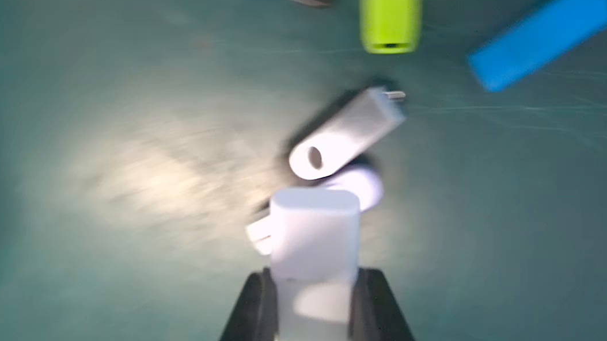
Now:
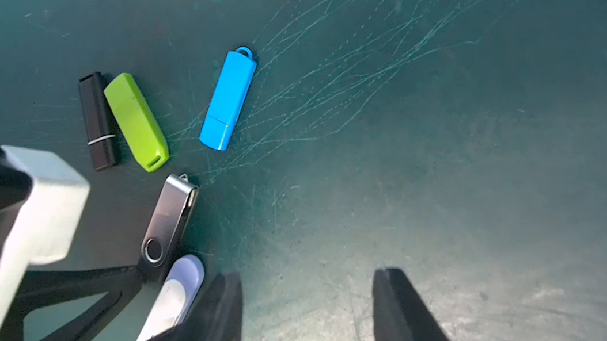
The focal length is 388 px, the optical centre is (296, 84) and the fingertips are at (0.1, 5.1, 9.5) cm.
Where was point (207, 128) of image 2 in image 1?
[490, 53]
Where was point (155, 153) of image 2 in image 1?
[397, 36]
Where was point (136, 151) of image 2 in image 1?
[368, 16]
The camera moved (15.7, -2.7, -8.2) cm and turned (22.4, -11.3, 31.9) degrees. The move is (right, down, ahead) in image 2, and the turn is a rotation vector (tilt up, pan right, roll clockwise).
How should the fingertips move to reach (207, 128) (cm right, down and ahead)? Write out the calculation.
Match in image 1: (490, 53)
Lens distortion: small
Corrected for the turn = (490, 53) rotated by (-22.4, 11.3, -31.9) degrees = (581, 71)
Parallax in x = 581 - 207 = 374 px
Pixels from centre = 581 - 296 = 285 px
Depth = (focal length * move right - pixels from centre * move ahead) / parallax = (388 * 15.7 - 285 * (-8.2)) / 374 = (6091.6 - (-2337)) / 374 = 8428.6 / 374 = 22.5 cm
Right of the camera: about -5.2 cm
Down from the camera: about 2.4 cm
From the fingertips = (right, down, depth) - fingertips = (-5.2, 2.4, 22.5) - (0.1, 5.1, 9.5) = (-5.3, -2.7, 13.0) cm
If I closed now, would that point be between the fingertips? no
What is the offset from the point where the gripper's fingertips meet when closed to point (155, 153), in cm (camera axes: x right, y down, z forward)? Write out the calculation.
Match in image 1: (397, 36)
Lens distortion: small
Corrected for the turn = (397, 36) rotated by (-22.4, 11.3, -31.9) degrees = (479, 112)
Parallax in x = 479 - 155 = 324 px
Pixels from centre = 479 - 296 = 183 px
Depth = (focal length * move right - pixels from centre * move ahead) / parallax = (388 * 15.7 - 183 * (-8.2)) / 324 = (6091.6 - (-1500.6)) / 324 = 7592.2 / 324 = 23.4 cm
Right of the camera: about -8.6 cm
Down from the camera: about 3.9 cm
From the fingertips = (right, down, depth) - fingertips = (-8.6, 3.9, 23.4) - (0.1, 5.1, 9.5) = (-8.7, -1.2, 13.9) cm
If I closed now, would that point be between the fingertips? no
